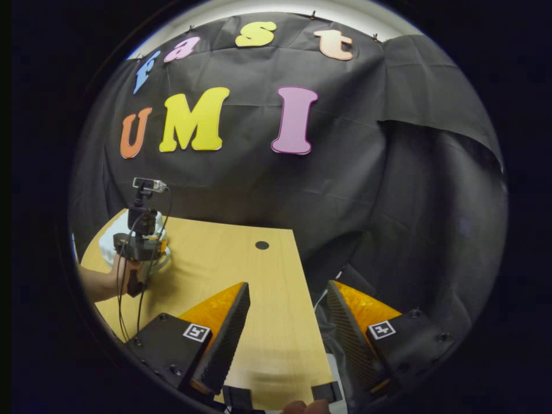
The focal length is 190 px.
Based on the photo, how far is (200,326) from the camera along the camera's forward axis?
0.070 metres

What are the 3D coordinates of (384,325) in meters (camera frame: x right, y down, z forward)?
(0.054, 0.070, 0.060)

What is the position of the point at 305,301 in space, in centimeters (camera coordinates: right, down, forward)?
(7.9, 29.9, 43.8)

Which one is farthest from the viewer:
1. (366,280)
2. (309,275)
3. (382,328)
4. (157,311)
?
(309,275)

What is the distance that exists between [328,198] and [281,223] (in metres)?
0.252

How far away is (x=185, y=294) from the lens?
0.405m

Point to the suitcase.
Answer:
(108,245)

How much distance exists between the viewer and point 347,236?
0.886m

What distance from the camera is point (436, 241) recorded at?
1.555 ft

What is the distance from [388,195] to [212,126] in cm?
86.1

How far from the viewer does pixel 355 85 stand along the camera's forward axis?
0.571 m

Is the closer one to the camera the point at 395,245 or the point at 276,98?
the point at 276,98

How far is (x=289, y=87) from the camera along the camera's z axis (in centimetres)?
56.8

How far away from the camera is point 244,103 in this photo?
1.978 feet

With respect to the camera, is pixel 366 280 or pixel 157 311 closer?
pixel 157 311

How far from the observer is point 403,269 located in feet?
2.016

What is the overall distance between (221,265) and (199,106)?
71.3cm

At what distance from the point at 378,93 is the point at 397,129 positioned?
0.739 feet
